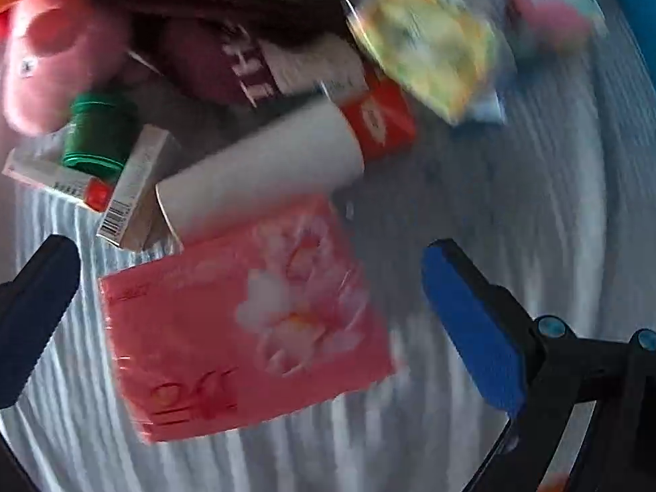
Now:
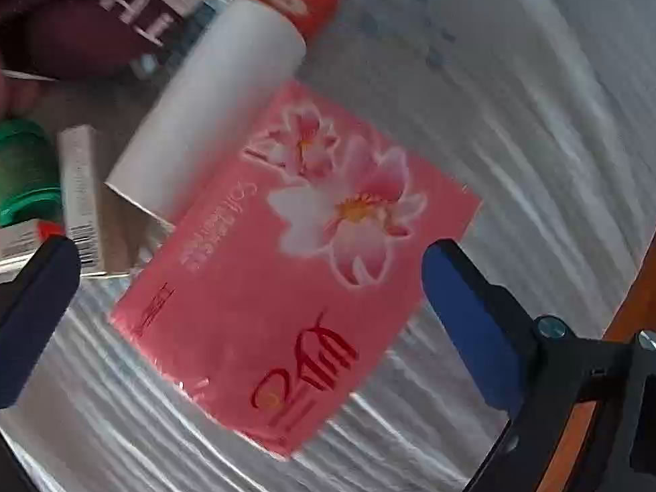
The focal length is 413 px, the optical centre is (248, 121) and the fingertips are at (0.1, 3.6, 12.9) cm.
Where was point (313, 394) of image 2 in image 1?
[192, 415]
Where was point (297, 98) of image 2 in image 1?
[318, 213]
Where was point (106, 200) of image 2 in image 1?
[151, 196]
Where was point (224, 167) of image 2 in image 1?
[237, 231]
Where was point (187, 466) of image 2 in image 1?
[86, 405]
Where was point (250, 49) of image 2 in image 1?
[313, 151]
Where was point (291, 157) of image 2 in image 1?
[283, 255]
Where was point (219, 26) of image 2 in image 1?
[302, 117]
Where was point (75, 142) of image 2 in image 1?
[152, 139]
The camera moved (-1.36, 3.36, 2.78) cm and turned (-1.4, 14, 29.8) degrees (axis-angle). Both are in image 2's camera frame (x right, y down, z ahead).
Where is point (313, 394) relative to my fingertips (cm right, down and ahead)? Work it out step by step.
Same point in image 1: (192, 415)
Lens distortion: too large to triangulate
Depth ~ 10.7 cm
Right of the camera ~ 2.0 cm
Down from the camera ~ 8.5 cm
From the fingertips = (right, down, depth) - fingertips = (2.0, 8.5, 10.7) - (0.1, 3.6, 12.9) = (1.9, 4.9, -2.2) cm
Is that point where the fingertips would close? no
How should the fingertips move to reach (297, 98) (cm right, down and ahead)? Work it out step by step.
Same point in image 1: (318, 213)
Lens distortion: small
Corrected for the turn = (318, 213) rotated by (1.4, -14, -29.8) degrees = (254, 181)
Shift in y = 181 - 98 = 83 px
Pixels from centre = 181 - 121 = 60 px
Depth = (focal length * move down - pixels from centre * move ahead) / shift = (413 * 3.36 - 60 * 2.78) / 83 = (1387.68 - 166.8) / 83 = 1220.88 / 83 = 14.7 cm
Right of the camera = (x - centre x) * depth / focal length = (297 - 248) * 14.7 / 413 = 1.7 cm
Down from the camera = (y - centre y) * depth / focal length = (98 - 121) * 14.7 / 413 = -0.8 cm
From the fingertips = (right, down, depth) - fingertips = (1.7, -0.8, 14.7) - (0.1, 3.6, 12.9) = (1.6, -4.4, 1.8) cm
Is that point where the fingertips would close? no
